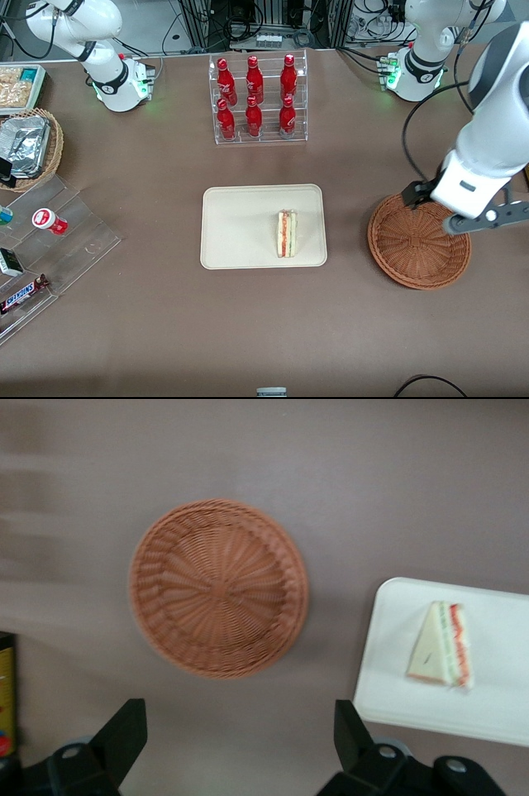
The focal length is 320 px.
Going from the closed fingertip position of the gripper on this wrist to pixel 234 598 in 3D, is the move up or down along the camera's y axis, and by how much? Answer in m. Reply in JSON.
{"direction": "up", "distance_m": 0.058}

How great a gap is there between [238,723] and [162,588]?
295mm

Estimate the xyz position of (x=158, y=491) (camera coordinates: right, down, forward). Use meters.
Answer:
(-0.185, -0.189, 0.545)

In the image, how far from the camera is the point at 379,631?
0.559m

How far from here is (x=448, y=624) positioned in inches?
20.19

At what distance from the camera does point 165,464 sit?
535 mm

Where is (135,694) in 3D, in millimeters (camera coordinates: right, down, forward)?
(-257, 181, 627)

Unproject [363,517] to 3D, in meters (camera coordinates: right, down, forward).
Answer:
(0.159, -0.138, 0.525)

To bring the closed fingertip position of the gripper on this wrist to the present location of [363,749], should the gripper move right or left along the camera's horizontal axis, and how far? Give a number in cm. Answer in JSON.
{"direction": "right", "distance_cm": 4.6}

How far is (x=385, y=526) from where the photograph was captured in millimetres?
526

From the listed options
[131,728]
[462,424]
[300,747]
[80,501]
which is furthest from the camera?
[300,747]

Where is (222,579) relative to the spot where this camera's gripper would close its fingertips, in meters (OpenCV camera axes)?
(-0.063, -0.090, 0.386)

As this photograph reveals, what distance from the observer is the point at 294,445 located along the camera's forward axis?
51.2 centimetres

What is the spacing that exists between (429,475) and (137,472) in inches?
18.86

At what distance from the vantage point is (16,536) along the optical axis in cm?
58.4

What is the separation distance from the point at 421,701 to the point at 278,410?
554 mm

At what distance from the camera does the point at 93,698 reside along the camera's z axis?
63.7cm

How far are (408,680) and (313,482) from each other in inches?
15.08

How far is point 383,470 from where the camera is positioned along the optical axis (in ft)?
1.669

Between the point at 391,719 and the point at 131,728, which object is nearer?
the point at 131,728

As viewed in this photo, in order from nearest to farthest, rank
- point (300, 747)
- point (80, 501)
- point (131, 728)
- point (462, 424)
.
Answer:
1. point (131, 728)
2. point (462, 424)
3. point (80, 501)
4. point (300, 747)

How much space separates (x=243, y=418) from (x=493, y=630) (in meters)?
0.545

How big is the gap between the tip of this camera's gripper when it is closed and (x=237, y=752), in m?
0.531

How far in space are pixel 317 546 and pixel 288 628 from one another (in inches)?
5.78

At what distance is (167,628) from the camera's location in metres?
0.569

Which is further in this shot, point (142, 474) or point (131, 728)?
point (142, 474)
